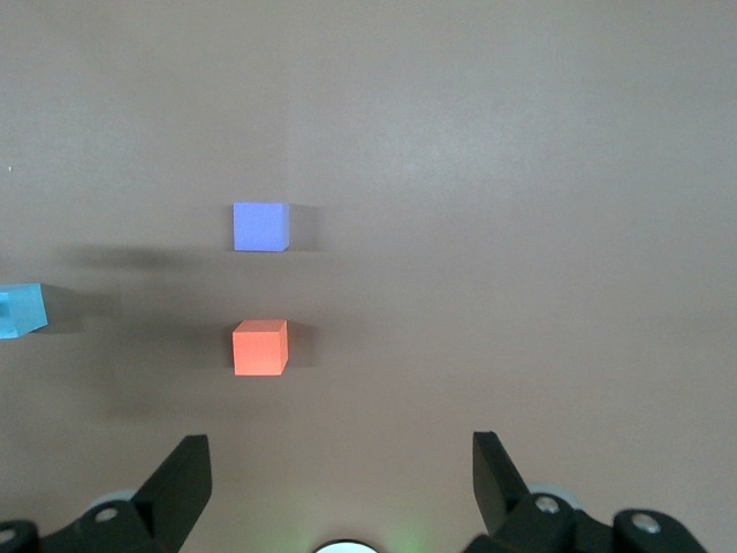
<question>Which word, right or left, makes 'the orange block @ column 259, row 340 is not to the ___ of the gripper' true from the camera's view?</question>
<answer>right</answer>
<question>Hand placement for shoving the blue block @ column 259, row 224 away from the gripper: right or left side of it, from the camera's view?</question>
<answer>right</answer>
